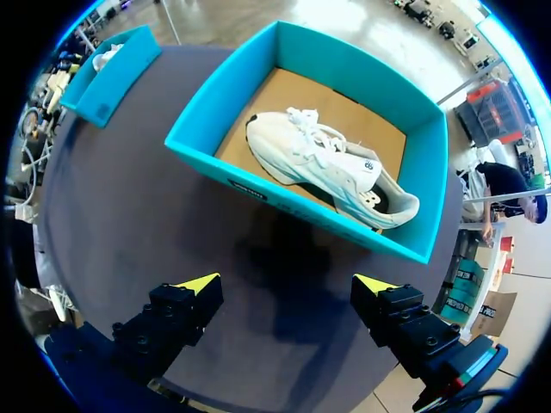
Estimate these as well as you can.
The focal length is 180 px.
Query: Could you estimate how far the point at x=287, y=337 is from the camera?
Result: Approximately 0.302 metres
Query: Please report the distance between the lens and the point at x=281, y=126.
Result: Approximately 0.246 metres
Query: The point at x=260, y=324 and the point at x=308, y=173: which is further from the camera?
Result: The point at x=260, y=324
Query: What's the camera's distance to the point at x=367, y=355?
Result: Approximately 0.319 metres
Query: Is the point at x=325, y=313 at less than 0.5 metres from the camera? Write 1 for yes and 0 for no.
Result: 1
Query: How far away from the viewer does the point at x=365, y=152 sit?
Result: Approximately 0.217 metres
